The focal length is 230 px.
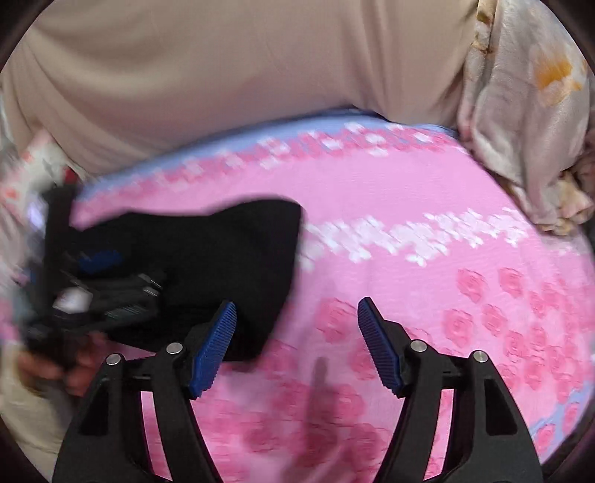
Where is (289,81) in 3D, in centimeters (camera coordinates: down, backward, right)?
(-30.8, -36.7, -1.2)

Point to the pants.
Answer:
(222, 253)

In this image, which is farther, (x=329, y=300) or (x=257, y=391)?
(x=329, y=300)

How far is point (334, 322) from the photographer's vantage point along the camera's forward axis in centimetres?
17.8

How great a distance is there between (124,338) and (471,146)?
60.3cm

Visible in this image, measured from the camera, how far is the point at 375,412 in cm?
12.3

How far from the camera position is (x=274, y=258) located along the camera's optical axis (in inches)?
8.30

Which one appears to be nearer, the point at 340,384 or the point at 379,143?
the point at 340,384

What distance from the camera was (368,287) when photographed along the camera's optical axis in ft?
0.641

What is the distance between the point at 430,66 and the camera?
292mm

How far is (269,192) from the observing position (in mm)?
323

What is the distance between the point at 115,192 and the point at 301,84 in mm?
537

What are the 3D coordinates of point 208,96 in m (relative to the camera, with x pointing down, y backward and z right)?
(-0.291, -0.369, -0.174)

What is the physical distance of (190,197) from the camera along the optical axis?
36.0 centimetres

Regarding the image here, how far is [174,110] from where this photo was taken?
0.386m

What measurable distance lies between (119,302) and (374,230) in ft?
0.820

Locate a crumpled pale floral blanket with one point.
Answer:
(527, 110)

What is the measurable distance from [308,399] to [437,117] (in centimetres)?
55.1

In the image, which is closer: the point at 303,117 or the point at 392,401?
the point at 392,401
